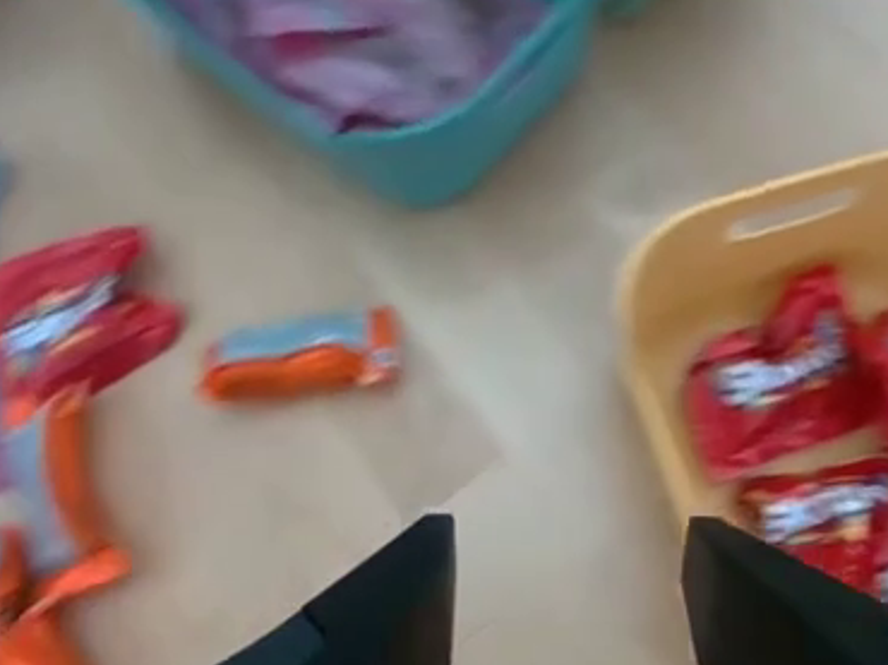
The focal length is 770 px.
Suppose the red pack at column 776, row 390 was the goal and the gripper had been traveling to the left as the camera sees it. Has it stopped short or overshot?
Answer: overshot
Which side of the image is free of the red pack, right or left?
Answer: left
